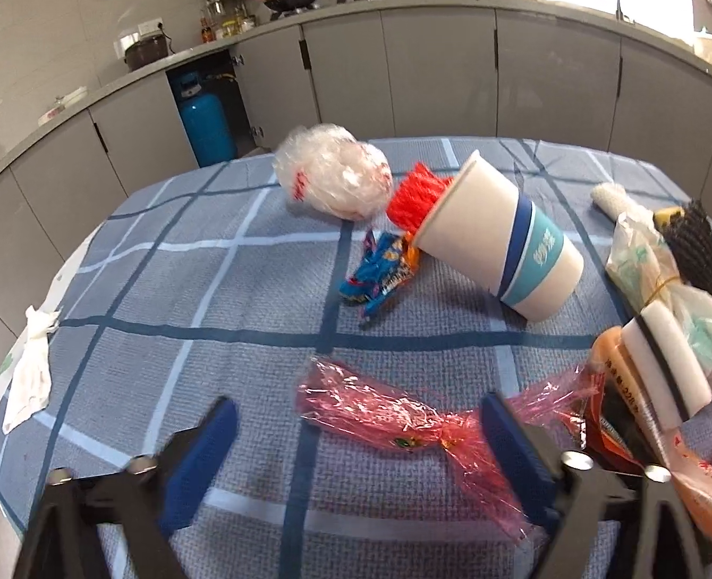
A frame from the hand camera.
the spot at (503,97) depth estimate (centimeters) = 93.4
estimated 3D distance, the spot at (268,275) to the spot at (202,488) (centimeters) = 19.3
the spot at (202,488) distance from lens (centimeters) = 7.3
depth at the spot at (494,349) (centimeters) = 17.4
